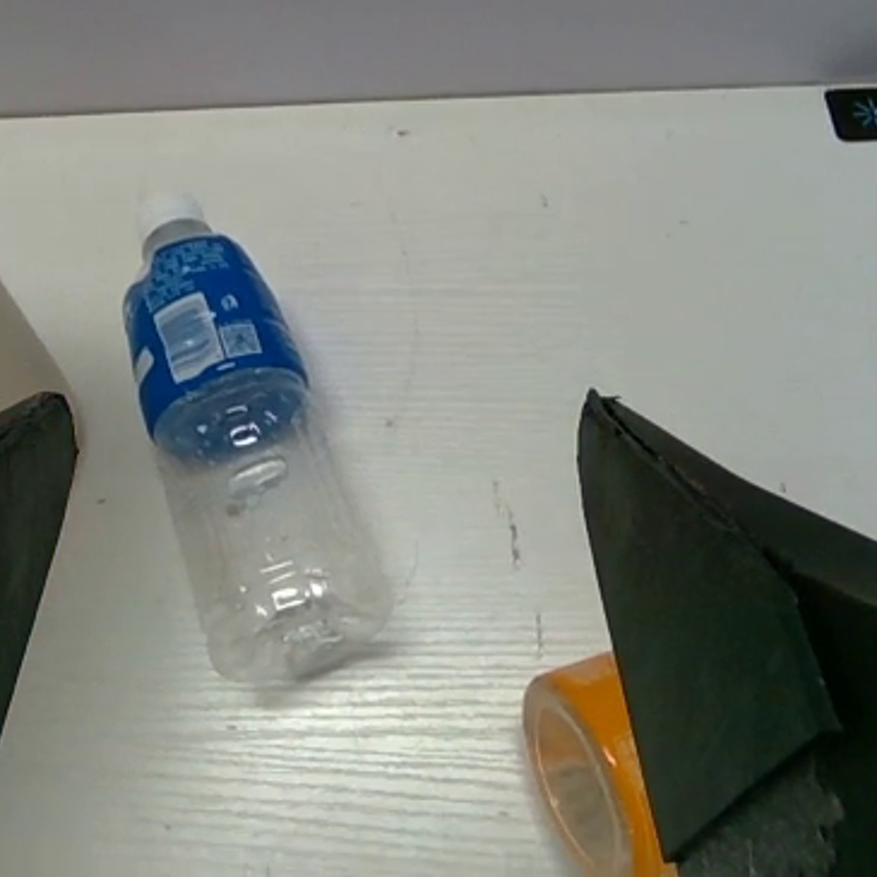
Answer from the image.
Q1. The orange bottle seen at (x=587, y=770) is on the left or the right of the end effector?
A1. Right.

